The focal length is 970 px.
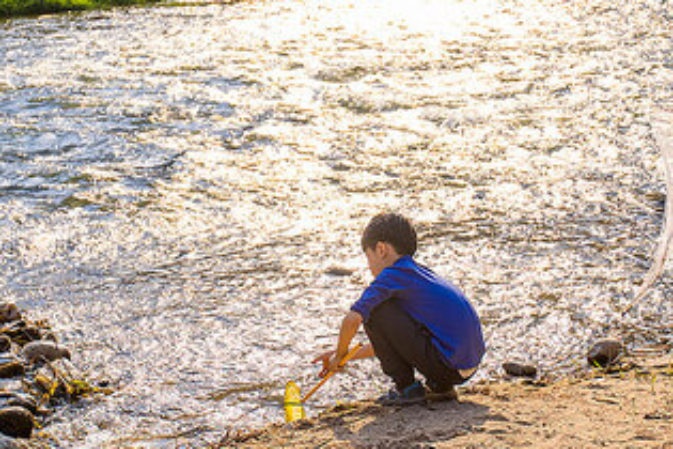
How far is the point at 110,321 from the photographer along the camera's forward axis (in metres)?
6.89

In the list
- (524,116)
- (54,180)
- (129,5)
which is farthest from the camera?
(129,5)

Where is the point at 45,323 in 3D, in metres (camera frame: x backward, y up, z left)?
(-6.78, -0.67, 1.99)

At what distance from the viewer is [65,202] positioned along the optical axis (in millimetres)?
9608

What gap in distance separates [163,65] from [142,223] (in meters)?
8.77

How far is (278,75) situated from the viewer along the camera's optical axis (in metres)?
16.3

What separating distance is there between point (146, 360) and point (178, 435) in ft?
3.23

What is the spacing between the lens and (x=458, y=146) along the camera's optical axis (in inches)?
463

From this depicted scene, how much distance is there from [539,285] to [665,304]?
91cm

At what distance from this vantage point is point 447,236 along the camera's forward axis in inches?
337

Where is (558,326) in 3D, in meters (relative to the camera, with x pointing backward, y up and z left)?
(-6.82, -0.69, -1.53)

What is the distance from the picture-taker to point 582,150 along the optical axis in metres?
11.4

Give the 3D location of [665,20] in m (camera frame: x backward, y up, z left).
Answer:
(-23.63, 5.03, -8.12)

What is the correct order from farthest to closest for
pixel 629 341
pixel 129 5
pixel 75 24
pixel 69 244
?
pixel 129 5
pixel 75 24
pixel 69 244
pixel 629 341

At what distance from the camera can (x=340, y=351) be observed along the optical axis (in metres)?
5.33

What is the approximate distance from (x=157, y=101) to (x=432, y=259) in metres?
7.45

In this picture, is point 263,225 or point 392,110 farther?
point 392,110

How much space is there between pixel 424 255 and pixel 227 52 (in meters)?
11.5

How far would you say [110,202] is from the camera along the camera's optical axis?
962 cm

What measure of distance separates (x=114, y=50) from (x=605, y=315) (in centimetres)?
1390

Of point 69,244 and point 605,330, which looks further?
point 69,244

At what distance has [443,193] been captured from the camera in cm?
981

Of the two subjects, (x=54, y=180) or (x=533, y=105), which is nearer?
(x=54, y=180)
